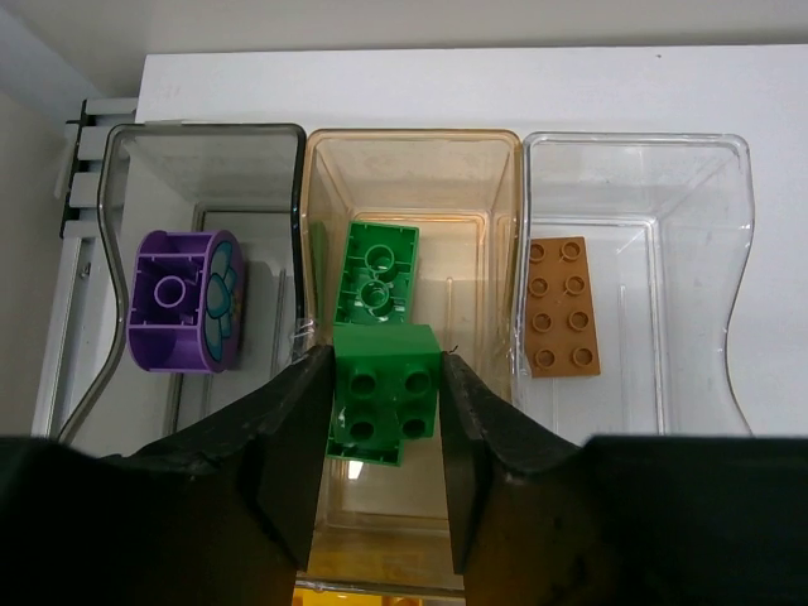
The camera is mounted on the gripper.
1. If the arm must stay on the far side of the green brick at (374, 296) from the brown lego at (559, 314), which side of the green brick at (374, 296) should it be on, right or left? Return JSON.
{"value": "left"}
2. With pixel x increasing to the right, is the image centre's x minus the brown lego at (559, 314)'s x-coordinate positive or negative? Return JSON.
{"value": "negative"}
